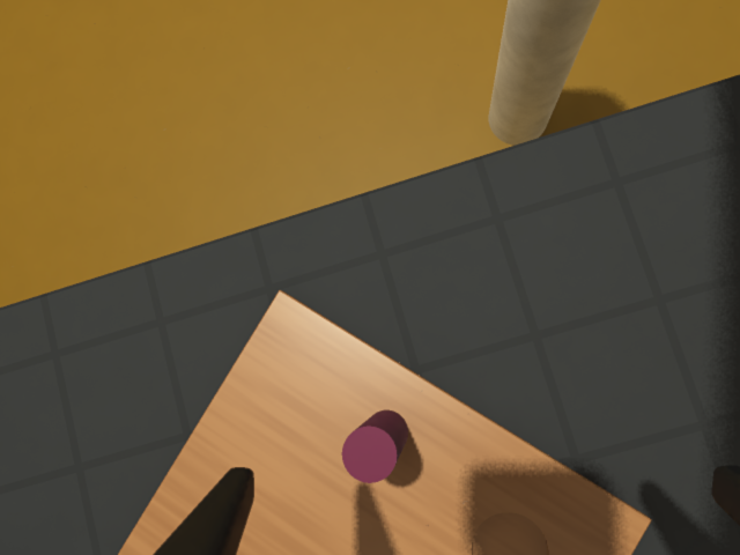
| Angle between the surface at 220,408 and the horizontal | 0 deg |
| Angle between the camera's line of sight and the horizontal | 80 deg |
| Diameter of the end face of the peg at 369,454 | 1.9 centimetres |
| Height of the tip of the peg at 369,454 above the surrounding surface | 6.1 centimetres |
